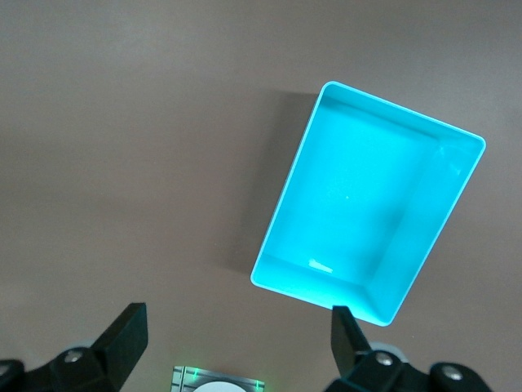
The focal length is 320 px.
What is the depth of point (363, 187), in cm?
55.0
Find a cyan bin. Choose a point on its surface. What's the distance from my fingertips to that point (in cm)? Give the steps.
Where the fingertips would meet: at (242, 312), depth: about 16.4 cm
Cyan bin: at (288, 219), depth: about 57.0 cm
Ahead = object depth - fingertip depth = 57.0 - 16.4 = 40.6 cm
Right of the fingertips: about 5.7 cm
Down from the fingertips: about -2.0 cm
Distance = sqrt(ahead^2 + right^2 + down^2) = sqrt(40.6^2 + 5.7^2 + (-2.0)^2) = 41.0 cm
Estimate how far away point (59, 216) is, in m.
0.584
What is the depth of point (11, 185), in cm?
57.1
